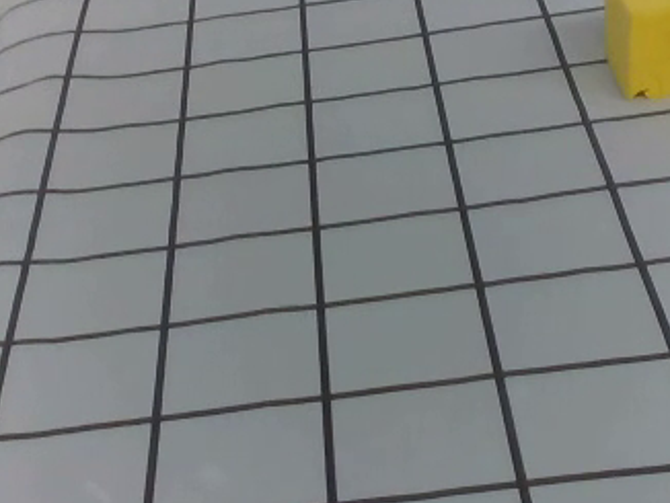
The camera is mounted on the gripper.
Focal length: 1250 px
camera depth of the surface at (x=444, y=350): 36.7cm
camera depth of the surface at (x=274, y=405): 35.7cm
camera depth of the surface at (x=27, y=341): 39.4cm
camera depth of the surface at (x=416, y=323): 37.9cm
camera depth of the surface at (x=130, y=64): 53.4cm
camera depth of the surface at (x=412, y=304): 38.6cm
